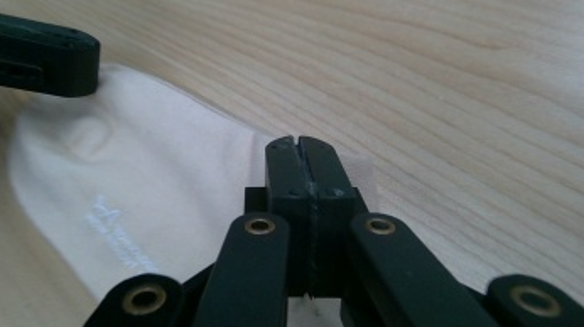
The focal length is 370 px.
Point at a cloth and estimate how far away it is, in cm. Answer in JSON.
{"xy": [135, 162], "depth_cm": 15.9}
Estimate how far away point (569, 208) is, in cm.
11.4
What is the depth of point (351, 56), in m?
0.163
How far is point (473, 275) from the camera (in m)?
0.111
